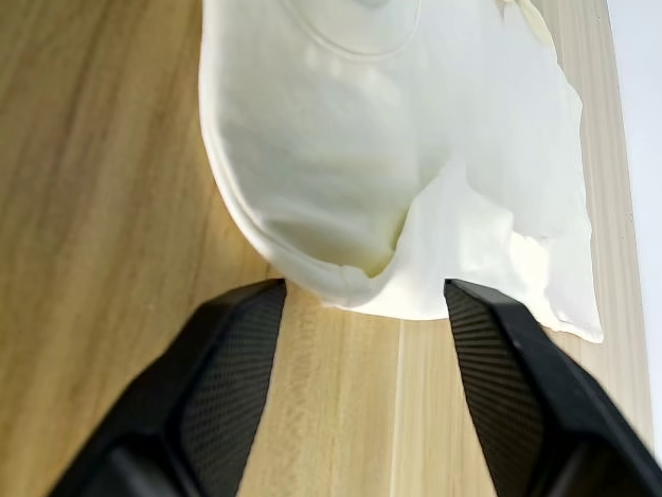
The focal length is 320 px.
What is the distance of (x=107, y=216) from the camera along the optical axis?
0.277 ft

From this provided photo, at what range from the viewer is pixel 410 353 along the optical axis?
16.4 centimetres

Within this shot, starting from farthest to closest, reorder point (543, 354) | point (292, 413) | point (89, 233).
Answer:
1. point (292, 413)
2. point (89, 233)
3. point (543, 354)

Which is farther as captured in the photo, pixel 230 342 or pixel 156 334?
pixel 156 334

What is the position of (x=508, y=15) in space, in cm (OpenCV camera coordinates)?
(15.5, -20.3, 28.8)

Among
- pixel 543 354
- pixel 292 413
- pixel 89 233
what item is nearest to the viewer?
pixel 543 354

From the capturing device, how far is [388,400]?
15.0 centimetres

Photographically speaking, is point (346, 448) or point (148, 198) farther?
point (346, 448)

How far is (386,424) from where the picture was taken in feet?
0.484

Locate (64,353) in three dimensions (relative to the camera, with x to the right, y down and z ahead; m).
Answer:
(-0.066, 0.026, 0.079)

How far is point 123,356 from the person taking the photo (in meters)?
0.084

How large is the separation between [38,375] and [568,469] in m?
0.114

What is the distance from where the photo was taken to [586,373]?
58mm

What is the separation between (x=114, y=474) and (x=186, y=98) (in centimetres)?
9.6

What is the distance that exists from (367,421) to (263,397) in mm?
78

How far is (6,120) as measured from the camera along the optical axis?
0.247 feet

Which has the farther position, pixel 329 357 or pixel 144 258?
pixel 329 357

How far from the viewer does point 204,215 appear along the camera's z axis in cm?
9.8

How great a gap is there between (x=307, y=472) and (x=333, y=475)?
1.4 centimetres

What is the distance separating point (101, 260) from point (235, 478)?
62 mm

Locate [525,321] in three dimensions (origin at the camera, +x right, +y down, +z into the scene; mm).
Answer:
(41, 15, 66)

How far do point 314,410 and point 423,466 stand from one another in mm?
84

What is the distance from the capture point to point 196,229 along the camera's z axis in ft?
0.315
